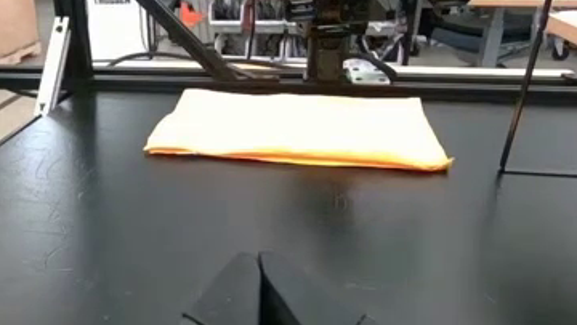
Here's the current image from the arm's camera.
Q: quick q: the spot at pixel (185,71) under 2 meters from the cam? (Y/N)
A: Y
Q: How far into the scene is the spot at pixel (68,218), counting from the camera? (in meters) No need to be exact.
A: Approx. 0.40 meters
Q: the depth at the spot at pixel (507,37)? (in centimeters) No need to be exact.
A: Approx. 257 centimeters
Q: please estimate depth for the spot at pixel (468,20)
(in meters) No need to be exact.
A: Approx. 3.01 meters
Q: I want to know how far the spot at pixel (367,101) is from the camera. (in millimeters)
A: Approx. 670 millimeters
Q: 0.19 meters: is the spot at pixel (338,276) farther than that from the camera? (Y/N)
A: Y
